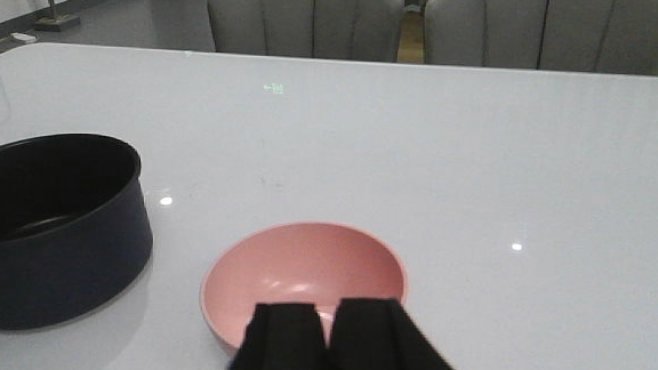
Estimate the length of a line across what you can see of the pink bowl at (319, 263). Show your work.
Physical span ≈ 13.5 cm
Edge pixels: (201, 294), (402, 267)
Apparent span = √((402 - 201)² + (294 - 267)²) = 203 px
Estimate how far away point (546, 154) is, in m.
0.62
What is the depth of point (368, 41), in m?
1.27
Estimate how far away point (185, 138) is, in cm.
70.1
